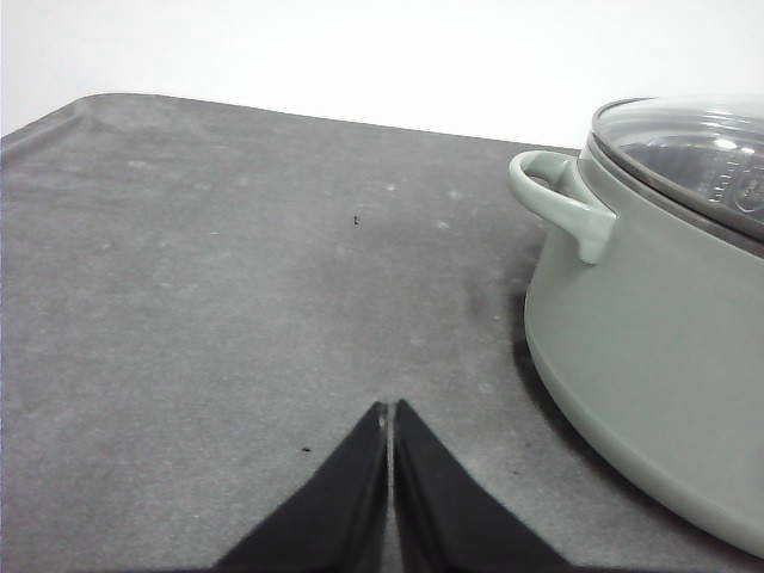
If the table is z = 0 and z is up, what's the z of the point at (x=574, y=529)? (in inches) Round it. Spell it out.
Zero inches

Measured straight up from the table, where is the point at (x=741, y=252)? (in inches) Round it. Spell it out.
Five inches

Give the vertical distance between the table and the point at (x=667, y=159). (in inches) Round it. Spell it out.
Five inches

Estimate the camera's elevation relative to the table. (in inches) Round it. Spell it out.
Eight inches

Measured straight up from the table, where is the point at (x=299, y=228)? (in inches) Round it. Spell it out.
Zero inches

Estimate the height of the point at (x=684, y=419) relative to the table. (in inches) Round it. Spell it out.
Three inches

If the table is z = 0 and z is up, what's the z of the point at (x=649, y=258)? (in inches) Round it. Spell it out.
Five inches

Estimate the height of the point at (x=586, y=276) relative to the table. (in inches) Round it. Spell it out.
Four inches

